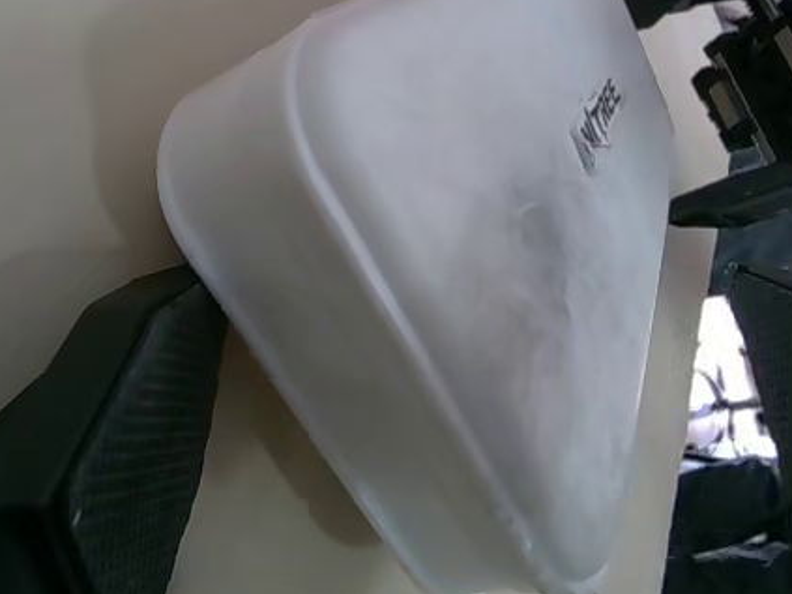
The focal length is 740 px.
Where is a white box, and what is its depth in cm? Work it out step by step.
Position in the image: (418, 199)
Opposite edges: (349, 3), (598, 583)
Size in the image = sqrt((598 - 349)**2 + (583 - 3)**2) = 631 px
Physical size ~ 7.8 cm
Distance from the camera = focal length * physical size / size in the image = 740 * 7.8 / 631 = 9.1 cm
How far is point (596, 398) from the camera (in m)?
0.108
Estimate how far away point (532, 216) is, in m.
0.111
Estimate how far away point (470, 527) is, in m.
0.088
